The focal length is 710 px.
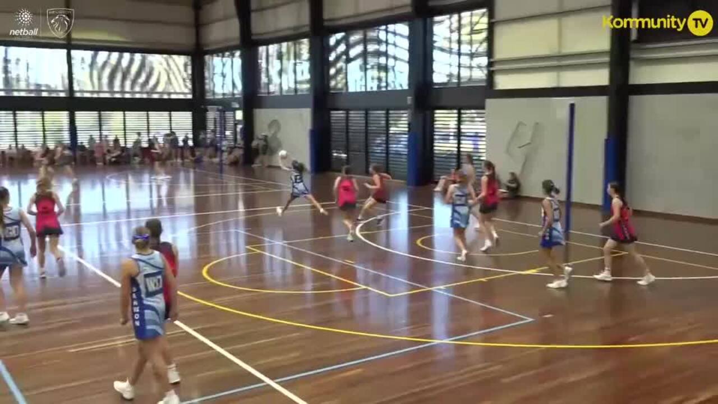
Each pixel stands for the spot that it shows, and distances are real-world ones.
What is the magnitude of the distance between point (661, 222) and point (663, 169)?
6.32ft

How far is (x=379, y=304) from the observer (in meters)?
9.73

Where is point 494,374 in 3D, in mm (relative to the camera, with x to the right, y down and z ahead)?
(1351, 1720, 7059)

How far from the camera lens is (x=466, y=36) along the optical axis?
2414 cm

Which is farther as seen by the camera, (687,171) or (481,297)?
(687,171)

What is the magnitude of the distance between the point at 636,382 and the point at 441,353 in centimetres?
199

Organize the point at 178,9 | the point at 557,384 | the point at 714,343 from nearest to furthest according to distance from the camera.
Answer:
the point at 557,384, the point at 714,343, the point at 178,9

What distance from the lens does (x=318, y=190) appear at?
79.2 ft

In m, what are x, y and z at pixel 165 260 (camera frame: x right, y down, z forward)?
(-1.67, 0.51, 6.11)

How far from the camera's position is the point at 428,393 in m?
6.59

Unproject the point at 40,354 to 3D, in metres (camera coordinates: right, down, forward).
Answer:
(-3.46, 1.66, 7.69)

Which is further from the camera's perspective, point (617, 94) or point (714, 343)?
point (617, 94)

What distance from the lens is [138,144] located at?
37.1 metres

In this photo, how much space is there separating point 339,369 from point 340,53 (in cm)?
2457

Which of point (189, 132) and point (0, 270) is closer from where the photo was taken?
point (0, 270)

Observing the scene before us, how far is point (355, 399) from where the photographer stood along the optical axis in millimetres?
6422

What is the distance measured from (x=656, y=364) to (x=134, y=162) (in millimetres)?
32745

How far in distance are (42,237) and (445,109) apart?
16627 mm

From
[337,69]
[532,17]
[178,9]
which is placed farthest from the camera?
[178,9]

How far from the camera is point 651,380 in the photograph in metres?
6.86

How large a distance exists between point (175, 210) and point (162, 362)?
520 inches

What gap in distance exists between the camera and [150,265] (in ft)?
19.5

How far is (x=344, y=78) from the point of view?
30281mm
